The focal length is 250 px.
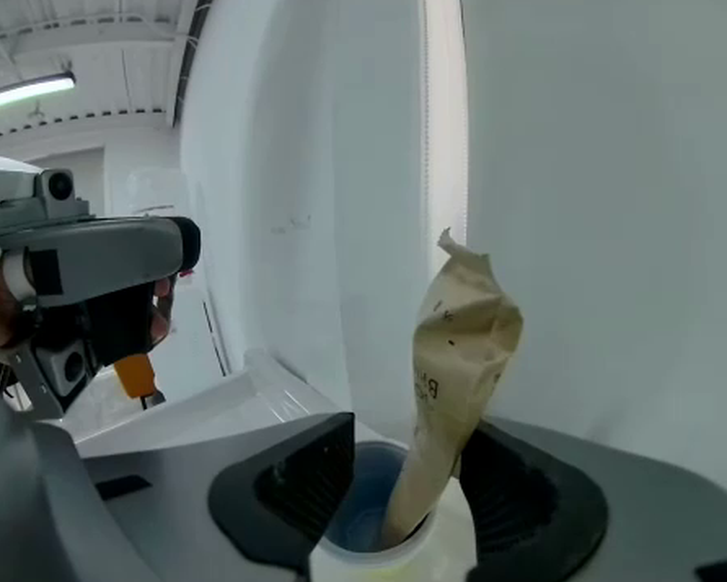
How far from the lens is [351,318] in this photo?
235mm

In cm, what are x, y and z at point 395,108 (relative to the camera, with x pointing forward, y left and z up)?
(20.3, -2.5, 17.5)

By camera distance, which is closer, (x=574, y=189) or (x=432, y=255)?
(x=574, y=189)

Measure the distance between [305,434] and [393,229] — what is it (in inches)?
7.79

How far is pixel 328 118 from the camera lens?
183 mm

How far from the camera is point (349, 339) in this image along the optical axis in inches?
9.42

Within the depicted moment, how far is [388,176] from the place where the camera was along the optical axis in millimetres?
218

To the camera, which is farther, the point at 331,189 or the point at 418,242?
the point at 418,242

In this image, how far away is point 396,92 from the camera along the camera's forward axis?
0.199 meters

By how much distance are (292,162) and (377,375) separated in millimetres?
243

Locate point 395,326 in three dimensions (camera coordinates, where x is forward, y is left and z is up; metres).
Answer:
(0.258, -0.033, -0.038)

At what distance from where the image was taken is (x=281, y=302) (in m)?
0.327

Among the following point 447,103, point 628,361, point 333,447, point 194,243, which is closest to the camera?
point 333,447

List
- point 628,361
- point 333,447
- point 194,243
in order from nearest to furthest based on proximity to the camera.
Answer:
point 333,447 < point 194,243 < point 628,361

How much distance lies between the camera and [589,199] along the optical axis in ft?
0.514

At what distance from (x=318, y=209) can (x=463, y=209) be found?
158 millimetres

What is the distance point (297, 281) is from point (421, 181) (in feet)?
0.563

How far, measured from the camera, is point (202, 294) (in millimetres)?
991

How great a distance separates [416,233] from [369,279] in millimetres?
71

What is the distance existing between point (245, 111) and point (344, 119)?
0.915ft

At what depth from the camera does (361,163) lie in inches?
7.85

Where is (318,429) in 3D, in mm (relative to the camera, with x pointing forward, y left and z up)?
(79, 16, -47)

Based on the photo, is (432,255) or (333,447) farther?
(432,255)
